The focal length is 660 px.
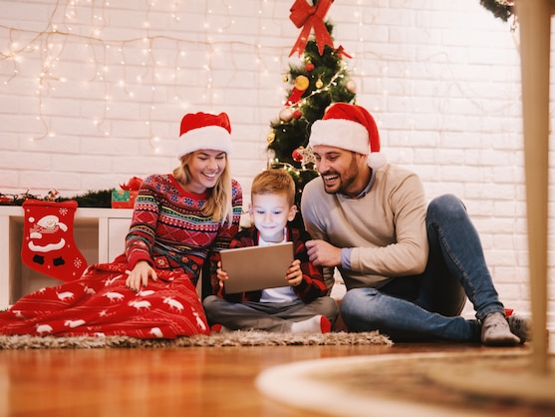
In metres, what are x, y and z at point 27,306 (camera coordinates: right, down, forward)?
(-0.69, 0.27, 1.79)

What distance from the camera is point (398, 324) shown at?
5.95ft

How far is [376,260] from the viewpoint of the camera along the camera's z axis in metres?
1.92

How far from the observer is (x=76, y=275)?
2.60 meters

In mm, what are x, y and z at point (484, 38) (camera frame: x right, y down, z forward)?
(1073, -879, 3406)

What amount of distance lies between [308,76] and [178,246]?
937mm

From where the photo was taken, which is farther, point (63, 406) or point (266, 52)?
point (266, 52)

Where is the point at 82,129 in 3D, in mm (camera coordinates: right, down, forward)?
(-920, -373, 3082)

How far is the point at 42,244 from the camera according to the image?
2.57 meters

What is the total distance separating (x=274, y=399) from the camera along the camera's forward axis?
0.79 m

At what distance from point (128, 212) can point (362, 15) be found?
5.21 feet

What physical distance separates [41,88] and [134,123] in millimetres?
452

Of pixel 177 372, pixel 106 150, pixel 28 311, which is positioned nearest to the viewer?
pixel 177 372

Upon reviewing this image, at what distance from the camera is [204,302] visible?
2035mm

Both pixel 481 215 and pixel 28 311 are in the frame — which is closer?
pixel 28 311

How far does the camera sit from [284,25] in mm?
3262

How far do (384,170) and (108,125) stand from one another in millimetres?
1528

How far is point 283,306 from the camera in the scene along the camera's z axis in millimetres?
2031

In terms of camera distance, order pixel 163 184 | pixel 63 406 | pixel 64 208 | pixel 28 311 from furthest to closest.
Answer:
pixel 64 208, pixel 163 184, pixel 28 311, pixel 63 406

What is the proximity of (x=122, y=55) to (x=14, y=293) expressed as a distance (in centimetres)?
121

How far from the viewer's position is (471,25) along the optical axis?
340cm

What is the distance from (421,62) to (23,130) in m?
1.98

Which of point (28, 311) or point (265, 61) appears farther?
point (265, 61)
